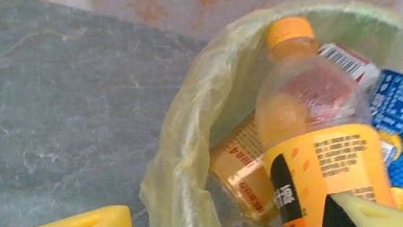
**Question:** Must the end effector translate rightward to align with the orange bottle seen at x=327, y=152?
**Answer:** yes

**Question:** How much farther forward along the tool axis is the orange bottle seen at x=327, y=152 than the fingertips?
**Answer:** 2.7in

